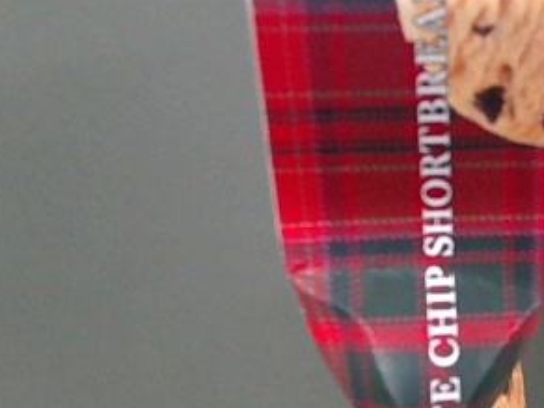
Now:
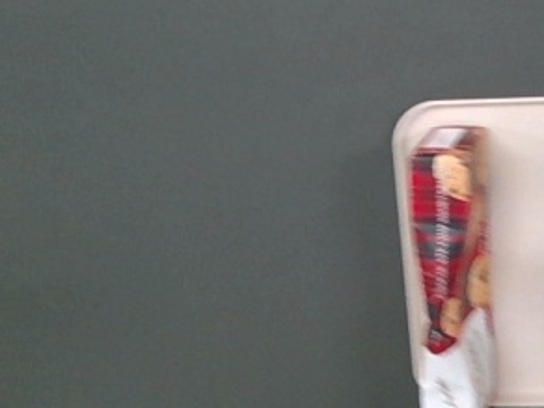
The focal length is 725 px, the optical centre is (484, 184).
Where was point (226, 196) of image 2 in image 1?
hidden
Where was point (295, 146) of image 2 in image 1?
out of view
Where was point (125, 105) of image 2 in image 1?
out of view
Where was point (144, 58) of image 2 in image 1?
out of view
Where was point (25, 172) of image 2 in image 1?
out of view
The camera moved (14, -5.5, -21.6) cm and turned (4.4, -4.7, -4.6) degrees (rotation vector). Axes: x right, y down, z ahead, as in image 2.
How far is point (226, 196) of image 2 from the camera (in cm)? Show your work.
Match in image 1: hidden, so can't triangulate
Estimated depth ≈ 58.0 cm
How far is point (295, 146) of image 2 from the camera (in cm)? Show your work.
Match in image 1: out of view, so can't triangulate
Estimated depth ≈ 56.4 cm
